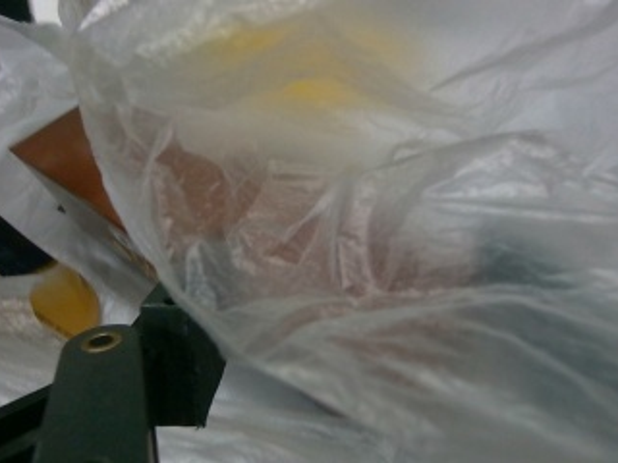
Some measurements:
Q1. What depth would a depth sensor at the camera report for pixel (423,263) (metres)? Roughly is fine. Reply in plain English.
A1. The depth at pixel (423,263) is 0.19 metres.

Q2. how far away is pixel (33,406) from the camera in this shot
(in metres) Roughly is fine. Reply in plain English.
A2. Relative to the camera, pixel (33,406) sits at a depth of 0.07 metres.

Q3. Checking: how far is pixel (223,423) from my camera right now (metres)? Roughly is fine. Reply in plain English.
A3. The camera is separated from pixel (223,423) by 0.15 metres.

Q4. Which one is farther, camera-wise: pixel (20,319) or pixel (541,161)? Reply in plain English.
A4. Of the two, pixel (20,319) and pixel (541,161), the farther is pixel (541,161).

